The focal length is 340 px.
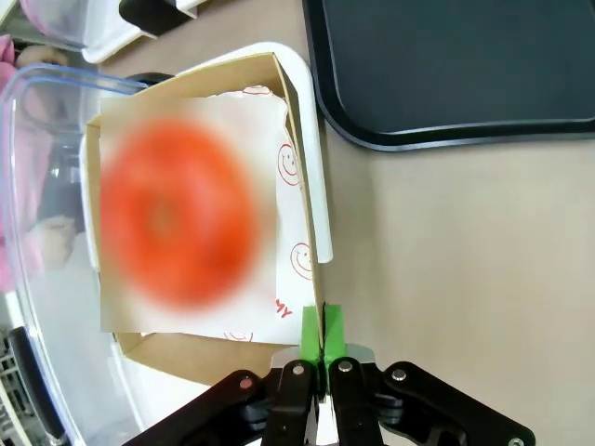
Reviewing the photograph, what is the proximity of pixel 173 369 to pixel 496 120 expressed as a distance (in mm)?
277

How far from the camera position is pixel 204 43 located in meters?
0.297

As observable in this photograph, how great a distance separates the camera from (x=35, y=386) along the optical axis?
0.476 ft

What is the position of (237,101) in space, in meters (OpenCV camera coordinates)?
(-0.026, -0.054, 0.136)

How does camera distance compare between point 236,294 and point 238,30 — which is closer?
point 236,294

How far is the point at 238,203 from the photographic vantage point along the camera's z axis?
0.140 meters

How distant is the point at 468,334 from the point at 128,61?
46.1 centimetres

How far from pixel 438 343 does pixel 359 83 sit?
0.219m

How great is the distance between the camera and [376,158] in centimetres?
25.0

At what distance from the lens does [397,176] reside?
0.807ft

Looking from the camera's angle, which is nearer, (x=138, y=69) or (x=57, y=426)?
(x=57, y=426)

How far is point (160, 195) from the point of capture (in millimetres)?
145

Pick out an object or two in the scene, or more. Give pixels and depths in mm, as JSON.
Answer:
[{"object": "donut", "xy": [178, 224], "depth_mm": 145}]

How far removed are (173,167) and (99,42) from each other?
0.375 metres

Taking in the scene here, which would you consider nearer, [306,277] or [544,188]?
[306,277]

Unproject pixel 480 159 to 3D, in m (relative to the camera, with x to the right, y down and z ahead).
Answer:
(0.135, -0.051, 0.220)

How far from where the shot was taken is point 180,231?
145 mm

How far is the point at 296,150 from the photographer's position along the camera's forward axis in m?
0.131
